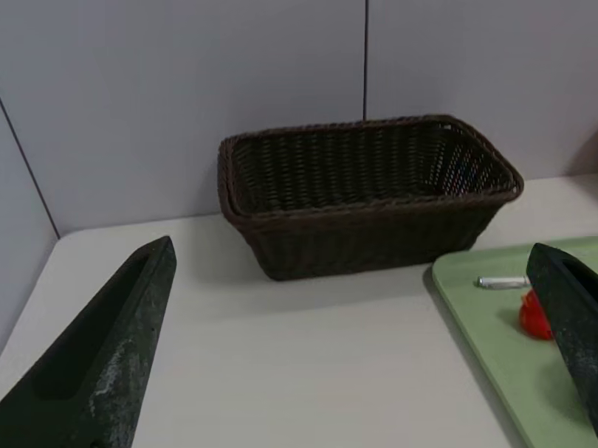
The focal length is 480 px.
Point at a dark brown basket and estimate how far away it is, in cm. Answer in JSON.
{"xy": [316, 194], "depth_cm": 59.9}
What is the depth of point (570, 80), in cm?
58.9
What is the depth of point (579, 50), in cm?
56.8
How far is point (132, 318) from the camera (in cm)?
8.9
